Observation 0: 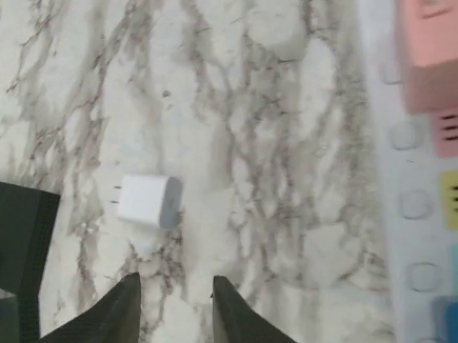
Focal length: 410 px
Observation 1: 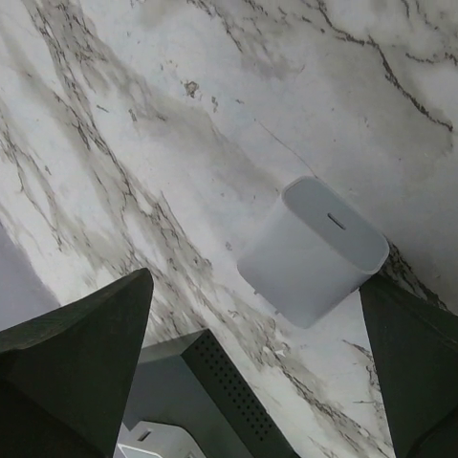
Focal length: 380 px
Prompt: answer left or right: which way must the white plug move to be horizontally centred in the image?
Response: left

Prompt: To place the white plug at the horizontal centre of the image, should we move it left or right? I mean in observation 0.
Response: right

